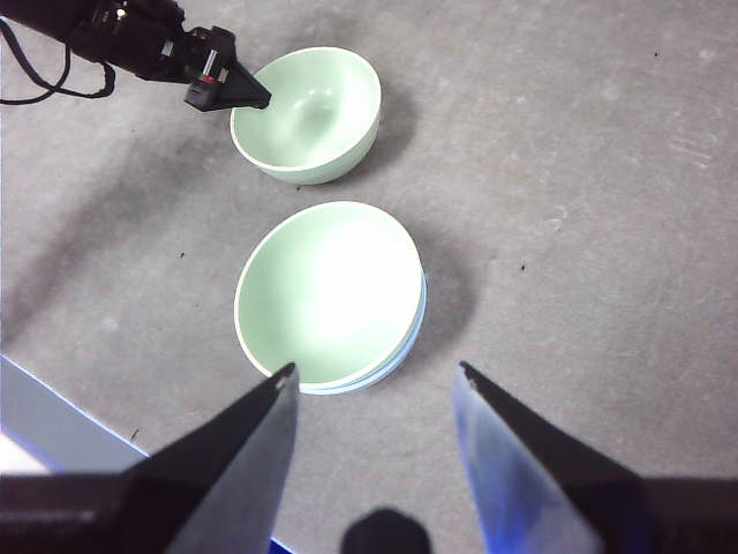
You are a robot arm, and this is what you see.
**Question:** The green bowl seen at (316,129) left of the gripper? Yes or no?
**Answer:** yes

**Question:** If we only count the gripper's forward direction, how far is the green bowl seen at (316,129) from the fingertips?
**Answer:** 409 mm

